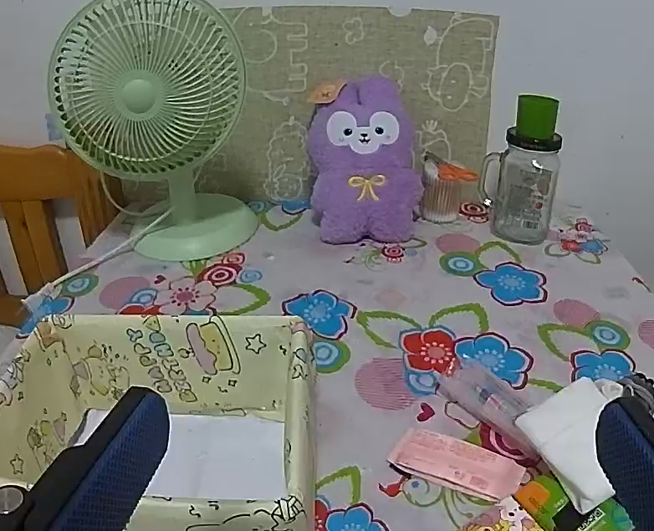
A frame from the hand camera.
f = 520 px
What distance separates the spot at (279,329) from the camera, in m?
Depth: 0.338 m.

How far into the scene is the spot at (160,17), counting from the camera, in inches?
It's roughly 17.5 in from the lens.

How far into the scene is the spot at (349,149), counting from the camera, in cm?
Roughly 62.1 cm from the viewpoint.

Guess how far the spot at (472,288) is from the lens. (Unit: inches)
I'd estimate 21.4 in.

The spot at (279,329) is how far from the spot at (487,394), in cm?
~16.4 cm

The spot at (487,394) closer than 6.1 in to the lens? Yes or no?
no

